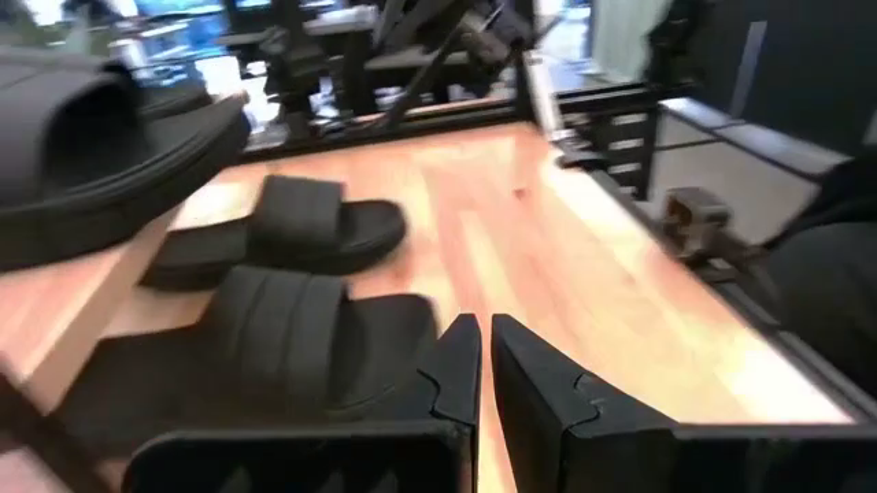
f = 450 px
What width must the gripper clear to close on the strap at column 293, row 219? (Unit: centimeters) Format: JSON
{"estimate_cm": 7.6}
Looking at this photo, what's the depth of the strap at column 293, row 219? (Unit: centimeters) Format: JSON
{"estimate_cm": 39.8}
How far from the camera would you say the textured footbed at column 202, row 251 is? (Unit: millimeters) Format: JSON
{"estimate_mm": 419}
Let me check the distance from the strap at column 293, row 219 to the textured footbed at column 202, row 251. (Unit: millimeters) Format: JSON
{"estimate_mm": 101}
